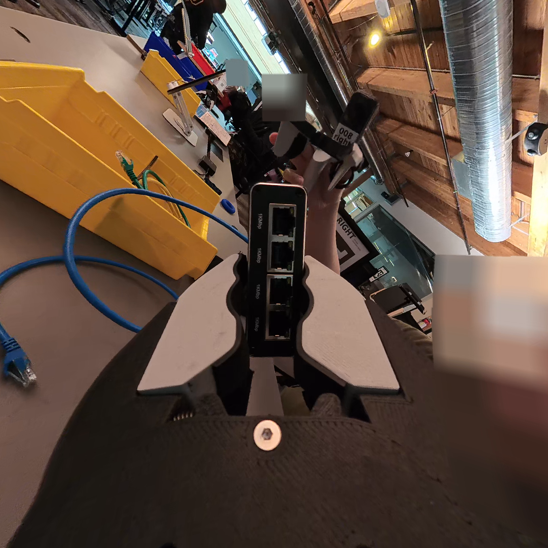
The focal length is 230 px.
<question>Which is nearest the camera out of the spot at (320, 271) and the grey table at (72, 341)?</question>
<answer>the spot at (320, 271)</answer>
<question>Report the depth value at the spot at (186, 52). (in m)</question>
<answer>1.739 m</answer>
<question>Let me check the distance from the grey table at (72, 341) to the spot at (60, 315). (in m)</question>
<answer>0.030 m</answer>
